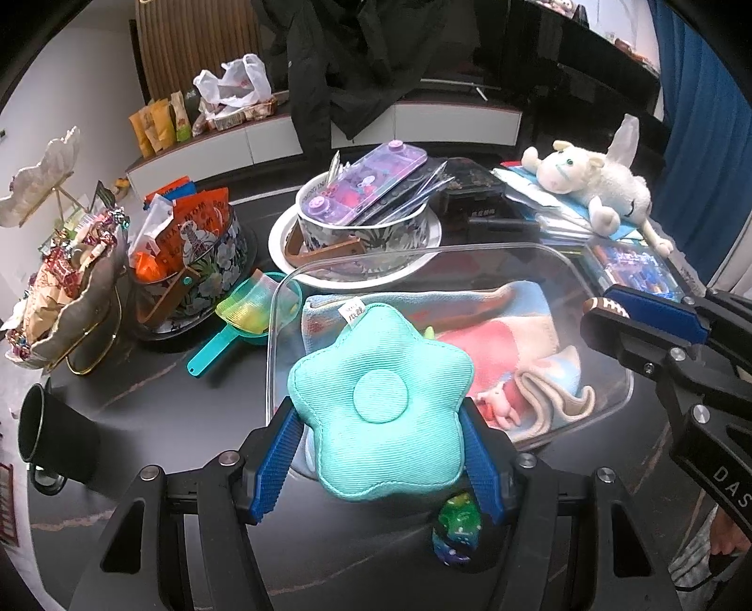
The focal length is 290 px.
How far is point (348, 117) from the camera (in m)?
0.943
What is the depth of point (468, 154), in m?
1.175
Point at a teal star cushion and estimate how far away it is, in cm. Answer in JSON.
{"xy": [379, 397], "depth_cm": 10.9}
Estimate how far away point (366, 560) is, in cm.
16.1
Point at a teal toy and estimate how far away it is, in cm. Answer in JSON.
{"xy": [223, 340], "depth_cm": 24.4}
